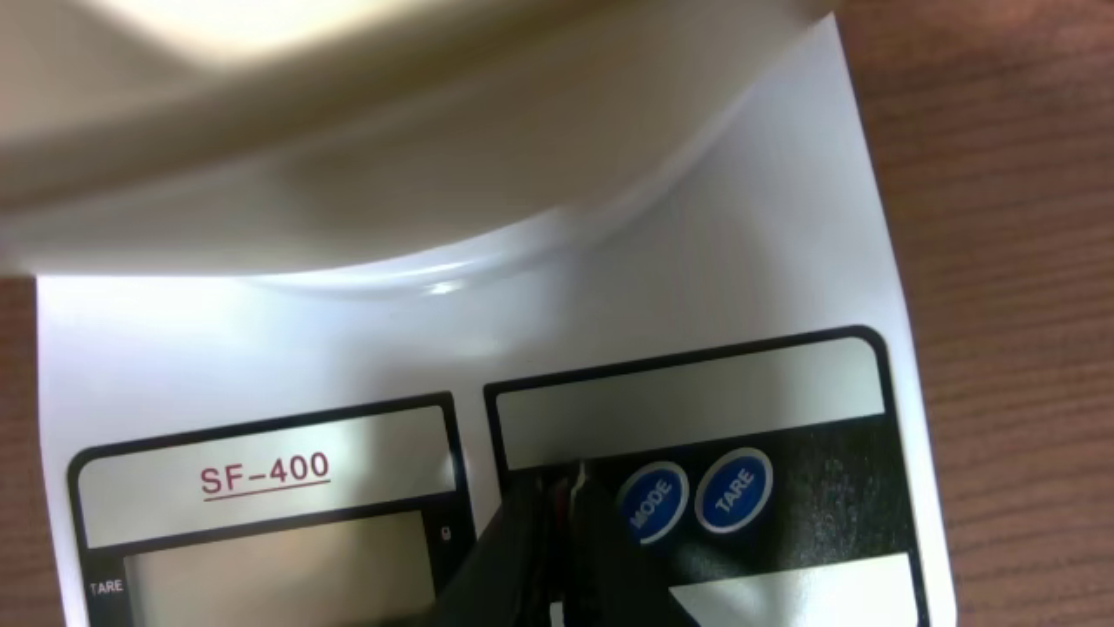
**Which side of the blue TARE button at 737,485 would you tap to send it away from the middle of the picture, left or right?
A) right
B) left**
B

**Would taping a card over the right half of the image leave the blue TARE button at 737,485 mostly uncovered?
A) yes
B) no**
B

